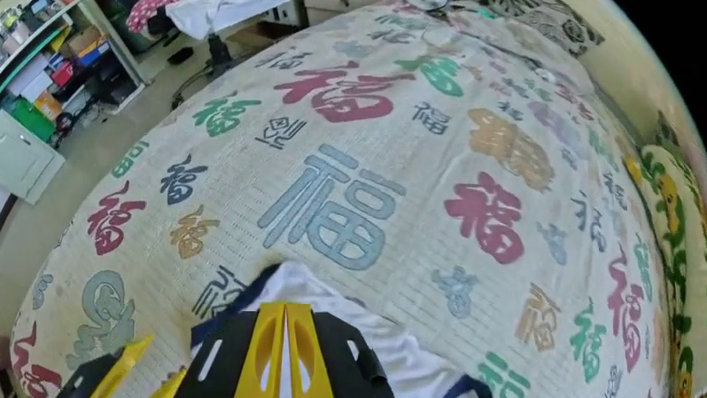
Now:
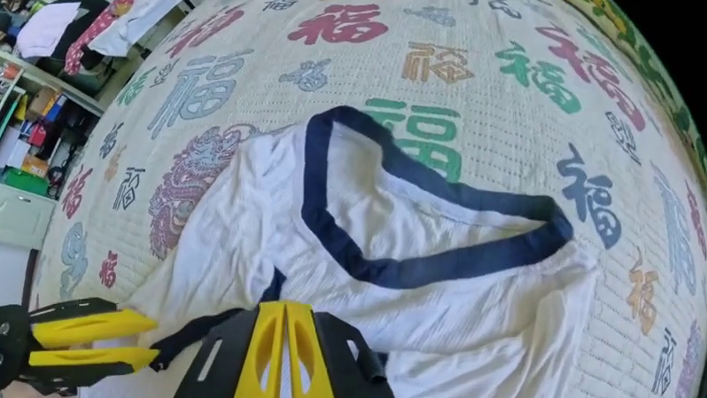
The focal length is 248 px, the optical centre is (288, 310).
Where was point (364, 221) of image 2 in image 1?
out of view
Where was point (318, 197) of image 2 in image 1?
out of view
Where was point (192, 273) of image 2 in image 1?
out of view
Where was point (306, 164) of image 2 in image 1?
out of view
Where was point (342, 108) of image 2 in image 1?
[482, 382]
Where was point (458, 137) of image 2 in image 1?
out of view
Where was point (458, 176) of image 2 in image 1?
out of view
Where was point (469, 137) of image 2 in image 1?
out of view
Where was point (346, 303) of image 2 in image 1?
out of view
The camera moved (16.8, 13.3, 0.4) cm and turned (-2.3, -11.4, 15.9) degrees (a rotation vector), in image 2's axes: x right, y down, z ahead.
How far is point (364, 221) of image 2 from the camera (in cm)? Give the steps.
Match in image 1: out of view, so can't triangulate
Depth by eye ≈ 14.3 cm
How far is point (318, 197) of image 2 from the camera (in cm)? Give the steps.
Match in image 1: out of view, so can't triangulate
Depth by eye ≈ 15.3 cm
